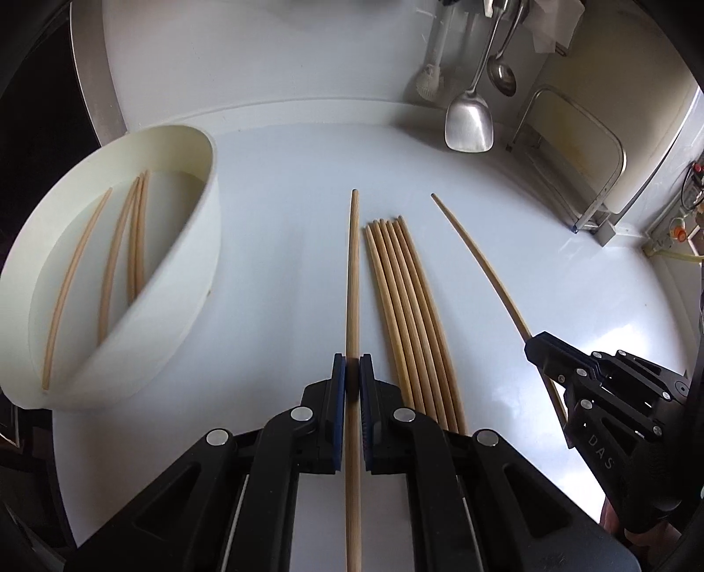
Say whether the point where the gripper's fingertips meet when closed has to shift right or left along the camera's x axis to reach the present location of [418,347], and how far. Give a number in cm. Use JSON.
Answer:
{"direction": "right", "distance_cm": 4.7}

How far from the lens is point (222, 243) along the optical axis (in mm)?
220

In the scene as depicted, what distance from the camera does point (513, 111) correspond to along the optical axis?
0.352 m

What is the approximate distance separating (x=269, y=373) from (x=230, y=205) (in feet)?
0.574

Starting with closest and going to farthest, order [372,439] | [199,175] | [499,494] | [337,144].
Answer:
1. [499,494]
2. [372,439]
3. [199,175]
4. [337,144]

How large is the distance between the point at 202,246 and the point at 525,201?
0.397 metres

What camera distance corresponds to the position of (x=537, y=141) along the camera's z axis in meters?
0.379

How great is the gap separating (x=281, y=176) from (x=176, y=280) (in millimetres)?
195

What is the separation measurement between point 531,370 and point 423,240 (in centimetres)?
15.7

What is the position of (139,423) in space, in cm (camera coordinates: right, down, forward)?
(-15.3, 9.3, 13.3)

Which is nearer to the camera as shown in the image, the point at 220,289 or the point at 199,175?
the point at 220,289

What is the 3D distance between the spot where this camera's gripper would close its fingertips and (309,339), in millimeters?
62

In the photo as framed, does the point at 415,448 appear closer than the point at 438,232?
Yes

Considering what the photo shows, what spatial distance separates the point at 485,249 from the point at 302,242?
0.597 feet

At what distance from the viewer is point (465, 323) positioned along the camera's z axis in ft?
0.675

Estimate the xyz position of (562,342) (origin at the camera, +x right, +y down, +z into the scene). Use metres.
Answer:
(0.135, 0.031, 0.134)

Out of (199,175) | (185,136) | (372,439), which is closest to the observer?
(372,439)

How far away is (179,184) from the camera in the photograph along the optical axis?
21.8 cm

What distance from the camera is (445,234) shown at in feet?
0.835

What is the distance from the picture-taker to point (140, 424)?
0.133 meters

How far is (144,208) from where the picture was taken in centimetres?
19.5

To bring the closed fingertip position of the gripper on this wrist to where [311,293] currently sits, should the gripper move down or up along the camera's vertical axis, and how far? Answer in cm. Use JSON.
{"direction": "up", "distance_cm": 3.5}

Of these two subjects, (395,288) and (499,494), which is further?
(395,288)

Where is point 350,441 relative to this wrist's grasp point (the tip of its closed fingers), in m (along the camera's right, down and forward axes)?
(0.000, 0.032, -0.021)

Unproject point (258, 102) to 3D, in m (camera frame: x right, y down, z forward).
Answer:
(-0.137, -0.280, 0.304)

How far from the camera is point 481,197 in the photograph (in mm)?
299

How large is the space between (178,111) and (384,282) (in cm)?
39.2
